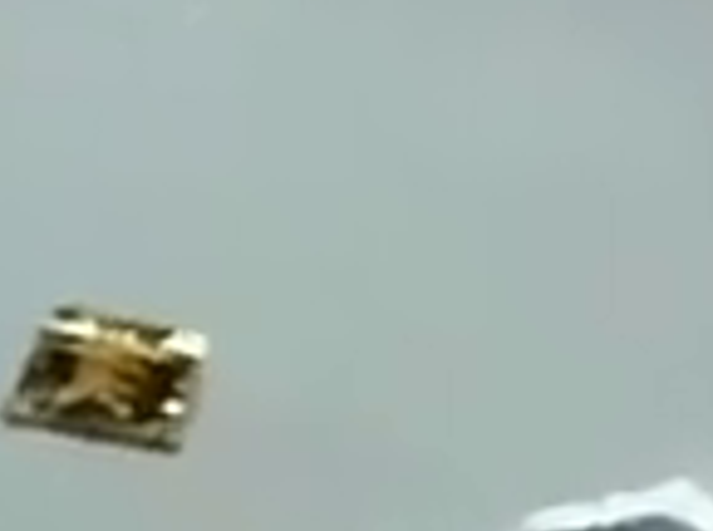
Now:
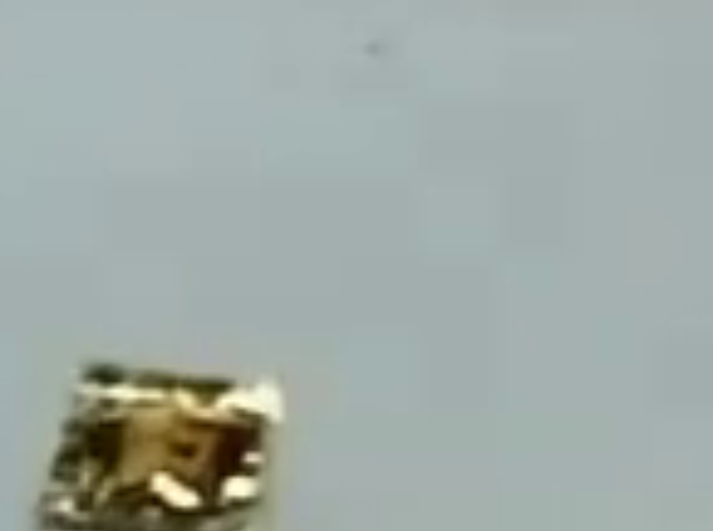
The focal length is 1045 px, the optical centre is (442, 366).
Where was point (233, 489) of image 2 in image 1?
[165, 407]
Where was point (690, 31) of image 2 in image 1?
[619, 98]
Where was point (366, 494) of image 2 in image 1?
[269, 422]
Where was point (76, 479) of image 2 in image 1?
[35, 390]
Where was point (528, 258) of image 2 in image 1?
[434, 264]
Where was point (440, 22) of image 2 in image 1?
[391, 72]
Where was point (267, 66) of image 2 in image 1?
[234, 95]
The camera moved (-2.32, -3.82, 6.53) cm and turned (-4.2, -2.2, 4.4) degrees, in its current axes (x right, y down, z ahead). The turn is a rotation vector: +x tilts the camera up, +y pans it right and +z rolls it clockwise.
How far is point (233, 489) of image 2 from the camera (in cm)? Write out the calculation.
Same point in image 1: (165, 407)
Lens distortion: too large to triangulate
Depth: about 28.2 cm
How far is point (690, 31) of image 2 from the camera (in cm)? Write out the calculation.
Same point in image 1: (619, 98)
Lens distortion: too large to triangulate
Depth: about 63.4 cm
